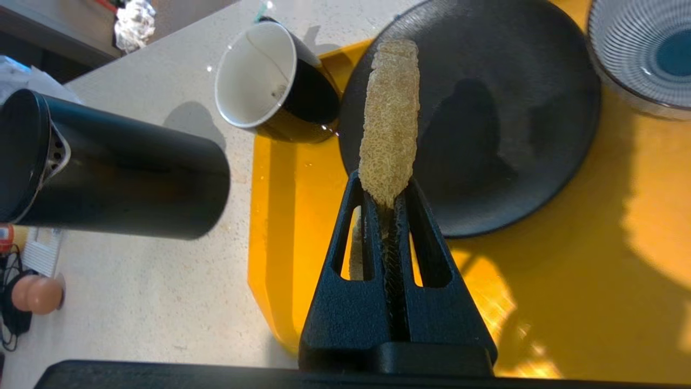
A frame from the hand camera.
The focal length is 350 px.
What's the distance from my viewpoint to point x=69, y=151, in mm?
I'd estimate 275 mm.
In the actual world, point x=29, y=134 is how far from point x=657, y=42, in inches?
I get 18.0 in.
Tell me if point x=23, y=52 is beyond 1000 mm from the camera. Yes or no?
yes
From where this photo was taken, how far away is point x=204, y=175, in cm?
The camera is 38.7 cm from point x=204, y=175.
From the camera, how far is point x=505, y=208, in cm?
Roughly 24.4 cm from the viewpoint.
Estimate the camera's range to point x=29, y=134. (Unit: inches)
I'd say 10.7 in.
